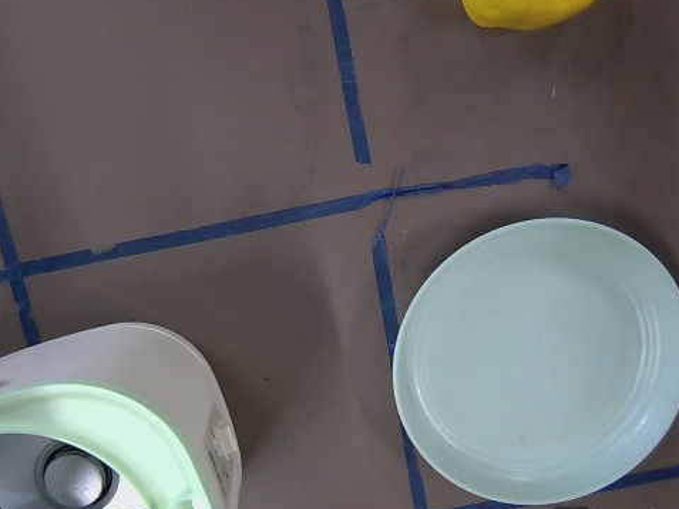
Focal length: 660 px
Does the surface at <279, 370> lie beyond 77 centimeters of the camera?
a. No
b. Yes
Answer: a
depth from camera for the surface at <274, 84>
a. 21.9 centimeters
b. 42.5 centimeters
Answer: b
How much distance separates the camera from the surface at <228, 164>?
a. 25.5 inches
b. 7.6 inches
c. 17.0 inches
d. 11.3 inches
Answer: c
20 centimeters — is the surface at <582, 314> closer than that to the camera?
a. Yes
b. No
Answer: b
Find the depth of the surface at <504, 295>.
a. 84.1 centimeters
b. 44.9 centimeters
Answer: b
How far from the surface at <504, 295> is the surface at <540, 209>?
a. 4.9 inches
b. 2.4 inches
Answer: b
